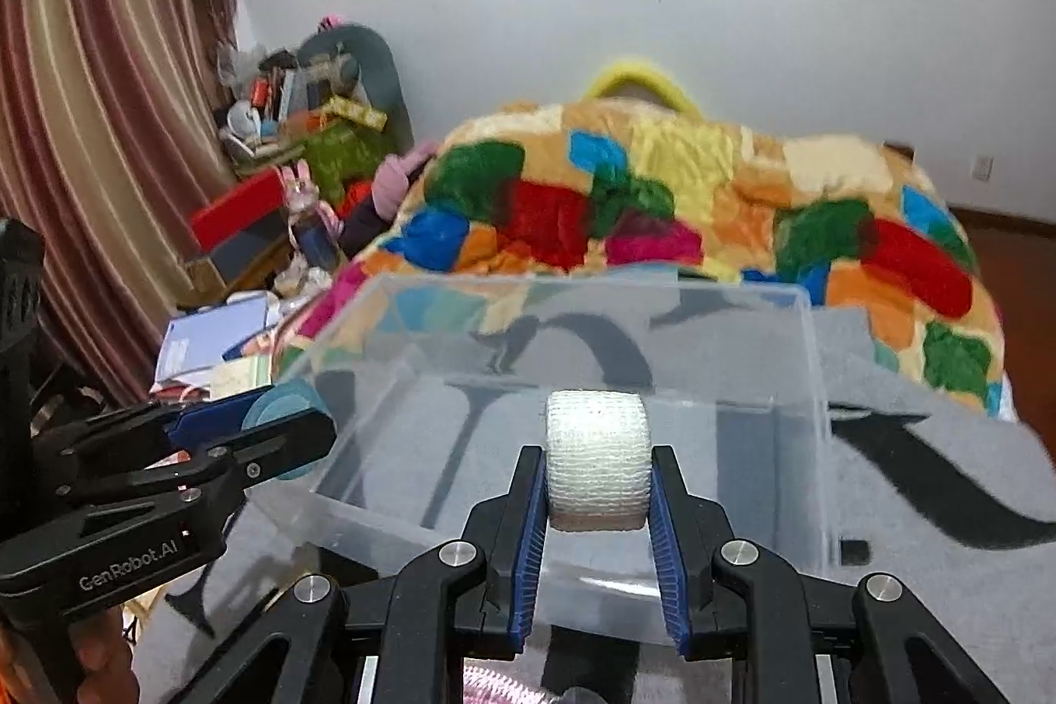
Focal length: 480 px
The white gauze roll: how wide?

Probably around 1.0 inches.

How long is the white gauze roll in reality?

Best guess, 1.4 inches.

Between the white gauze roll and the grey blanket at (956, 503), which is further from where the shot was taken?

I'd go with the grey blanket.

